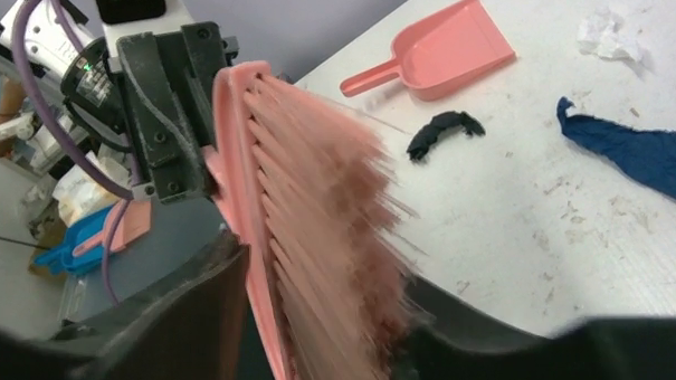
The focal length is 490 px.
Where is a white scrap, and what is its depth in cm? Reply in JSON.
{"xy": [605, 43], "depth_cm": 46.8}
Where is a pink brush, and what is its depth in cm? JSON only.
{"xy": [134, 227], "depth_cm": 89.3}
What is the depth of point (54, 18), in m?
0.458
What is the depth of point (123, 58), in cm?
27.5
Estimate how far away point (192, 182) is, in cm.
26.2
